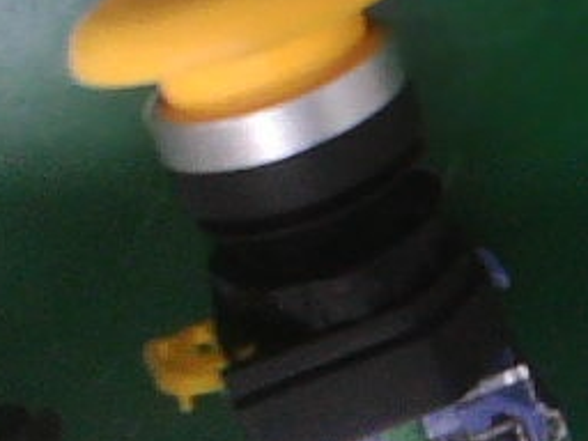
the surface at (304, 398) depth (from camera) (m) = 0.118
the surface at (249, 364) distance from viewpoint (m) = 0.118
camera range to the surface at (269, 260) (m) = 0.120
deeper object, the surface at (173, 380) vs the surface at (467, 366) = surface at (173, 380)
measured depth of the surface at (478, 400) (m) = 0.130
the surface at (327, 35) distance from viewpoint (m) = 0.115
